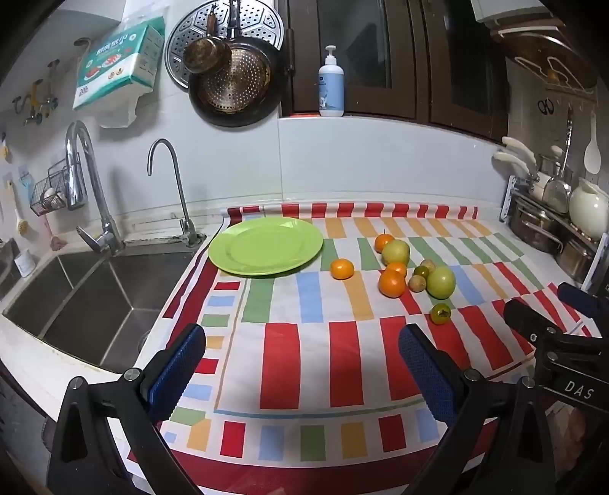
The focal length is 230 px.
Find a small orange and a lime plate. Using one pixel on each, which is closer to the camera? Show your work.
Small orange: pixel (341, 269), depth ≈ 35.2 cm
Lime plate: pixel (271, 245), depth ≈ 45.2 cm
Comparison: 35.2 < 45.2
Closer: small orange
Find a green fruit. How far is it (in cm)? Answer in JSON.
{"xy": [440, 281], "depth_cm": 29.6}
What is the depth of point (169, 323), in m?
0.286
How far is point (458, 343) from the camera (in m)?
0.236
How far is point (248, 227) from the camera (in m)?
0.505
